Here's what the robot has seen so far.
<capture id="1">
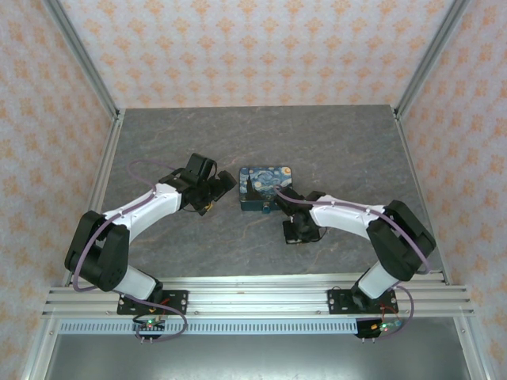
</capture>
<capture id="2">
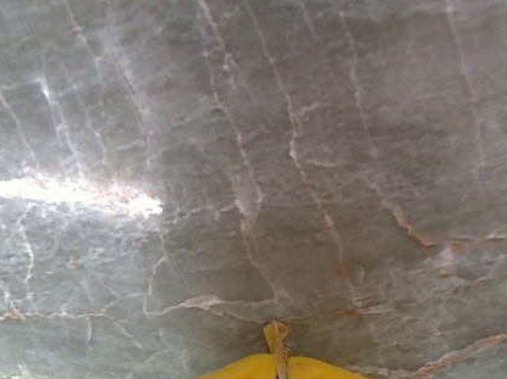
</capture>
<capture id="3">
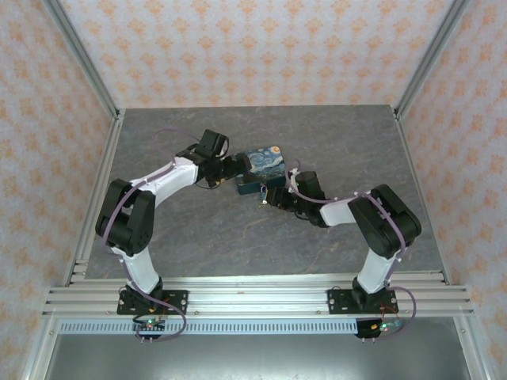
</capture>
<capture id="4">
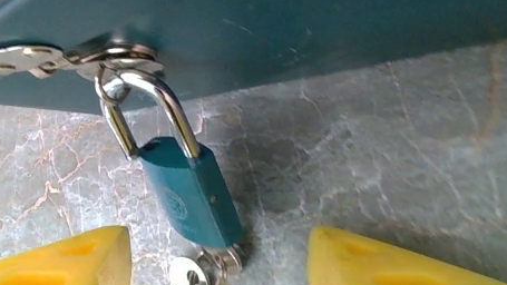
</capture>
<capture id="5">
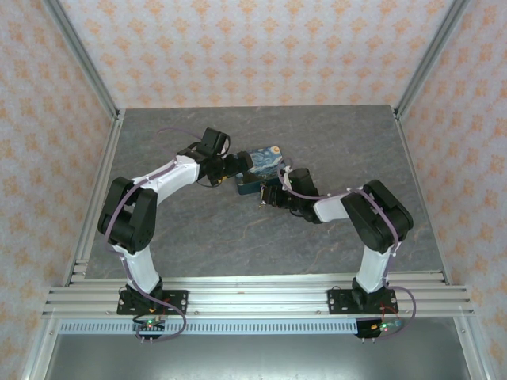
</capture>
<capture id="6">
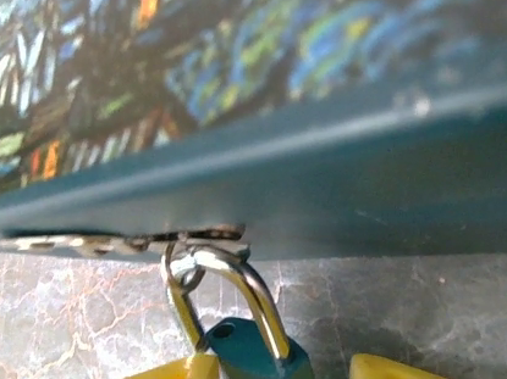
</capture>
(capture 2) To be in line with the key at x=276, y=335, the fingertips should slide 0.2cm left.
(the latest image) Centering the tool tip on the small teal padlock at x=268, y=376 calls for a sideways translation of 0.3cm left.
